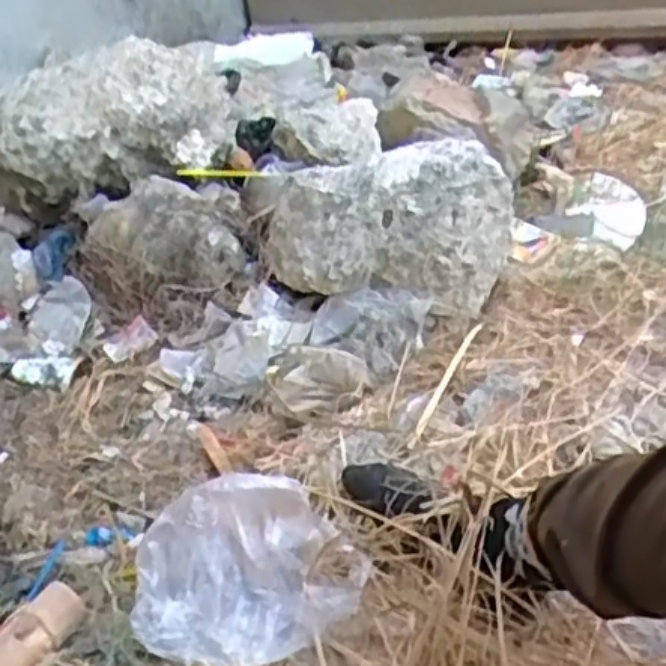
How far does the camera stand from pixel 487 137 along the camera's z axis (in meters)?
1.35

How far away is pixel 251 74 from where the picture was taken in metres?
1.76

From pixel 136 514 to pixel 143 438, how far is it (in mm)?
138

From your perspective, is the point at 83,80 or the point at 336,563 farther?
the point at 83,80

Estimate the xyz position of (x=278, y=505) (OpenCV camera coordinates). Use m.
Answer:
(-0.053, 0.171, 0.859)

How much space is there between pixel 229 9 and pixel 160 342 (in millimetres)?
1144

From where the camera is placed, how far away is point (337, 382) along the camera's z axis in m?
1.10

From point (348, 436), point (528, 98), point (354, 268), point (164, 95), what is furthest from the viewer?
point (528, 98)

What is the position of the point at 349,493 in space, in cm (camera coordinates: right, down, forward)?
(1.8, 17.3, 92.6)

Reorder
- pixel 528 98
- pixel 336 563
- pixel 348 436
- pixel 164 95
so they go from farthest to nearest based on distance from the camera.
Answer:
pixel 528 98, pixel 164 95, pixel 348 436, pixel 336 563

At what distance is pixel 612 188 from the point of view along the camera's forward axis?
1.44 metres

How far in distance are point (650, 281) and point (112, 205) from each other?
2.657ft

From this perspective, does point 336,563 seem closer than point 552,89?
Yes

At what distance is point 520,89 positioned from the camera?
171.5cm

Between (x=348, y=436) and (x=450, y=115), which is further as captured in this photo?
(x=450, y=115)

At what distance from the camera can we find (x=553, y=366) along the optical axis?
1105mm

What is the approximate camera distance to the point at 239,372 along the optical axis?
3.780 feet

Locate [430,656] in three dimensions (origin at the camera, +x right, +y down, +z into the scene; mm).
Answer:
(84, 276, 732)

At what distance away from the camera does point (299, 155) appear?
4.723 feet

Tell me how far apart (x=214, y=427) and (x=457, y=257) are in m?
0.40

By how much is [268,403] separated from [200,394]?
0.10 metres

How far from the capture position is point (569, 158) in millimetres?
1481

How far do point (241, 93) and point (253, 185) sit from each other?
402 mm
